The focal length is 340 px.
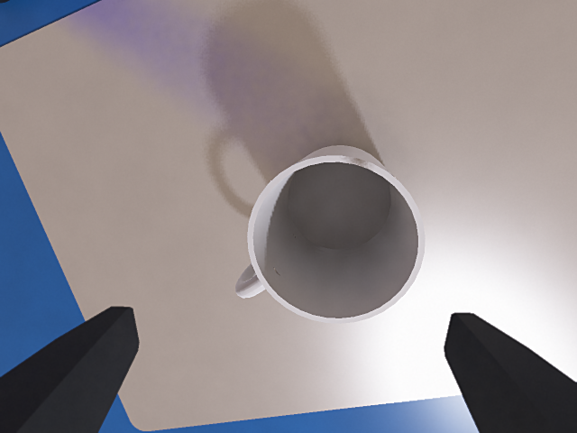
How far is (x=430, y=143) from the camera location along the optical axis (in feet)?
0.822

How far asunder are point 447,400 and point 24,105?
1.480 ft

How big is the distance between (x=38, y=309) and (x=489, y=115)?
44.8 centimetres

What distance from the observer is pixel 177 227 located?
0.301 meters

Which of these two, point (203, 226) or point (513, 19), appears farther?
point (203, 226)

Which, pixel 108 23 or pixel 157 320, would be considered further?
pixel 157 320

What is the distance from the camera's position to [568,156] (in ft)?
0.780

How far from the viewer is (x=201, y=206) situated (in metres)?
0.292

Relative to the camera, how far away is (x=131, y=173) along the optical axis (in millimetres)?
296

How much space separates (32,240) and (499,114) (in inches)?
16.50

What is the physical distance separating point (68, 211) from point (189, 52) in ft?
0.601

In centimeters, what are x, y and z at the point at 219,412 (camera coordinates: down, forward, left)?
(19.7, 34.4, 6.9)

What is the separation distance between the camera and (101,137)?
0.959ft

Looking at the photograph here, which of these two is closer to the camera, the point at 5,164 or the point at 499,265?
the point at 499,265

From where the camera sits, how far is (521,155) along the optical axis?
0.243m

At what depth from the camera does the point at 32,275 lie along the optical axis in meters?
0.344

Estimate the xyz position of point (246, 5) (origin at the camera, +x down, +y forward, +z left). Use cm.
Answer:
(-15.3, 24.9, 3.0)

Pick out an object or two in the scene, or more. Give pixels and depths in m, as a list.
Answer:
- mug [334, 238]: 0.276 m
